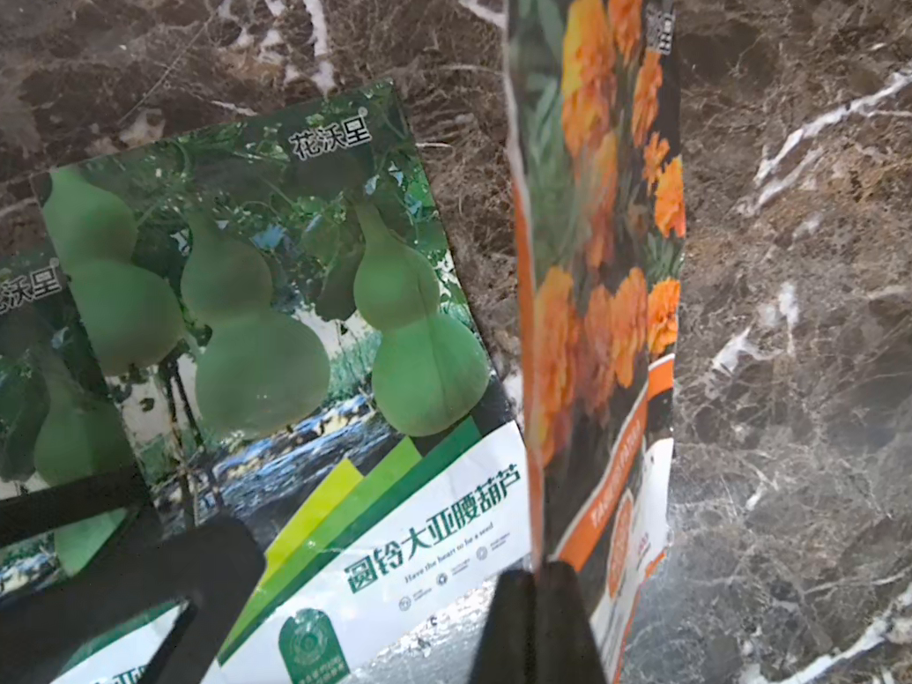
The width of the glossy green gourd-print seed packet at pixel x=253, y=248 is one hundred twenty millimetres.
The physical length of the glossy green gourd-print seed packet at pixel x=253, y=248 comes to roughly one hundred eighty-nine millimetres.
